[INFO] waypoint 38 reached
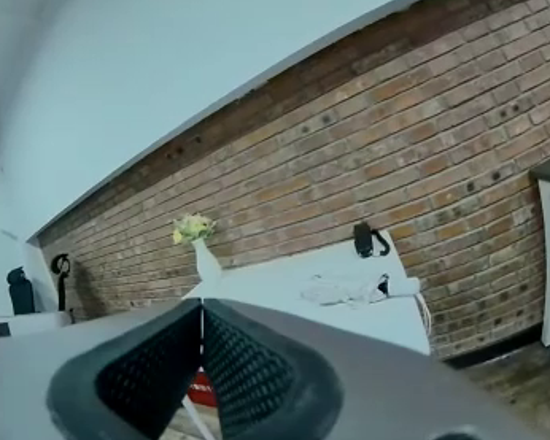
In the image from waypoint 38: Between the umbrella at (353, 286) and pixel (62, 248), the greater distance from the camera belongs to pixel (62, 248).
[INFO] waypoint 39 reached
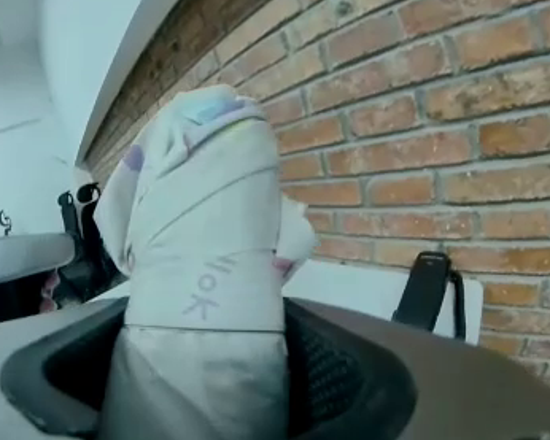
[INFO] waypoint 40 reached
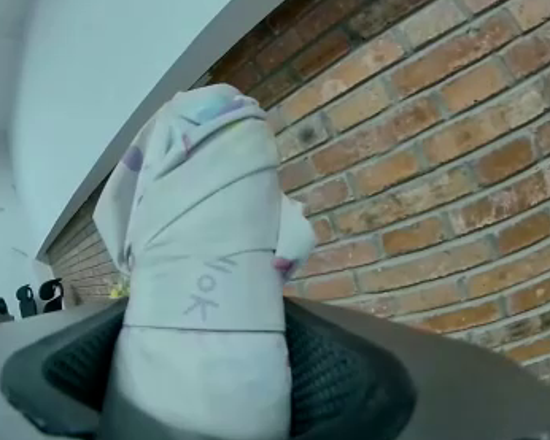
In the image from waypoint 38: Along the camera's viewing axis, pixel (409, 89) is seventy-four centimetres out.
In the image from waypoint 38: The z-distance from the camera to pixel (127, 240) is one hundred thirty centimetres.
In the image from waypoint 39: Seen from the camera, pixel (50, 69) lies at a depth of one hundred twenty-six centimetres.
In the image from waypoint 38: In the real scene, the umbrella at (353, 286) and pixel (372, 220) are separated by forty-one centimetres, point to point.
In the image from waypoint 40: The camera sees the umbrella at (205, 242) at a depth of eight centimetres.
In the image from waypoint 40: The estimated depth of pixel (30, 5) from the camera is sixty-four centimetres.
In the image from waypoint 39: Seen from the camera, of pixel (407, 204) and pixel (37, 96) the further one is pixel (37, 96).
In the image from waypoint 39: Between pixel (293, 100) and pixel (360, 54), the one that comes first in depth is pixel (360, 54).
